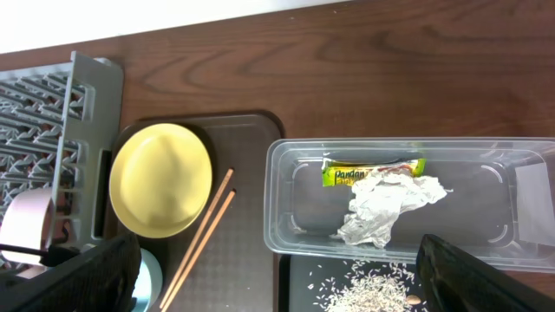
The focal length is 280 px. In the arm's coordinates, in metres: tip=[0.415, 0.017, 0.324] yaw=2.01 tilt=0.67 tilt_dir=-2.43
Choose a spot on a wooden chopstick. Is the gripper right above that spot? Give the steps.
Wooden chopstick: at (230, 172)
Where the gripper would land: (323, 226)
Offset right in the picture ~ -0.146 m
Offset up in the picture ~ 0.083 m
Picture right, in the arm's axes = (cos(yaw), sin(yaw)) = (cos(2.01), sin(2.01)) = (-0.425, 0.905)
Picture up, in the arm's axes = (-sin(yaw), cos(yaw)) = (-0.905, -0.425)
Move = offset right * picture right + offset up * picture up = -0.146 * (-0.425, 0.905) + 0.083 * (-0.905, -0.425) = (-0.013, -0.167) m
Goal = tip + move = (0.415, 0.017) + (-0.013, -0.167) = (0.402, -0.150) m
Length of the move = sqrt((-0.013)**2 + (-0.167)**2) = 0.168 m
Lined up (within 0.02 m)? 0.168 >= 0.02, so no
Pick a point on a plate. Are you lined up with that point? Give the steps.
Plate: at (160, 174)
Where the gripper would land: (323, 226)
Offset right in the picture ~ -0.271 m
Offset up in the picture ~ 0.081 m
Picture right, in the arm's axes = (cos(yaw), sin(yaw)) = (cos(2.01), sin(2.01)) = (-0.425, 0.905)
Picture up, in the arm's axes = (-sin(yaw), cos(yaw)) = (-0.905, -0.425)
Move = offset right * picture right + offset up * picture up = -0.271 * (-0.425, 0.905) + 0.081 * (-0.905, -0.425) = (0.042, -0.280) m
Goal = tip + move = (0.415, 0.017) + (0.042, -0.280) = (0.457, -0.263) m
Length of the move = sqrt(0.042**2 + (-0.280)**2) = 0.283 m
Lined up (within 0.02 m)? 0.283 >= 0.02, so no
